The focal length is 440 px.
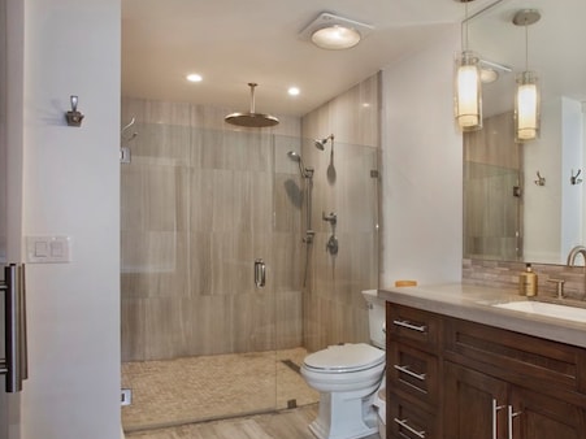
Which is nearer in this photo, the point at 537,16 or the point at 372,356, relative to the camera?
the point at 537,16

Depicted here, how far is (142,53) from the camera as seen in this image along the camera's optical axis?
323cm

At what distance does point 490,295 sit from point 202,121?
3.38 m

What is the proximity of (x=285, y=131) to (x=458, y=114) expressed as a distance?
2691 mm

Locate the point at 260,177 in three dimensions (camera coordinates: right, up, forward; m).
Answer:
(-0.26, 0.35, 3.79)

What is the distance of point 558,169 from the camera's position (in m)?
1.99

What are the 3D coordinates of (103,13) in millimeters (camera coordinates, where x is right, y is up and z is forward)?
(-901, 987, 2262)

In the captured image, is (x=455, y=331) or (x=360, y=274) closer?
(x=455, y=331)

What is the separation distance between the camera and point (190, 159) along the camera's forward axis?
3.81m

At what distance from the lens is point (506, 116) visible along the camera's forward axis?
7.46 feet

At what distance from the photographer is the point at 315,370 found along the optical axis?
242 centimetres

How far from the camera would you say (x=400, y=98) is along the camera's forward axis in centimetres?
308

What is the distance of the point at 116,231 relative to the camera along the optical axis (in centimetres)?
225

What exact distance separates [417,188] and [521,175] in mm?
782

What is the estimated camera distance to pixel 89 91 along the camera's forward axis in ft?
7.30

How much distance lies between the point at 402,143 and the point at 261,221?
51.5 inches

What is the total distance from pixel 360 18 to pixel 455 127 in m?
0.84

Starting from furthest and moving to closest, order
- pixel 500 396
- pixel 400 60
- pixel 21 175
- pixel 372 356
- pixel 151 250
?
pixel 151 250 → pixel 400 60 → pixel 372 356 → pixel 21 175 → pixel 500 396

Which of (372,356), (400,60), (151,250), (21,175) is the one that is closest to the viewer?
(21,175)

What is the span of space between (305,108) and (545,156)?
2.80m

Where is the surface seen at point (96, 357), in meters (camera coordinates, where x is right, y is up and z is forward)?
(-0.93, -0.66, 2.19)

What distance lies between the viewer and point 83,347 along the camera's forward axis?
2175 millimetres
